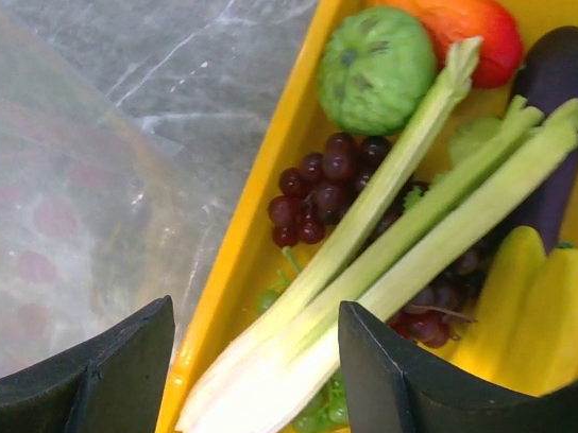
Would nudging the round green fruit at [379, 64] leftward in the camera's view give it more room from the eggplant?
yes
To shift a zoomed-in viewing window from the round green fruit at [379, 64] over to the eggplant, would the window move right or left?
right
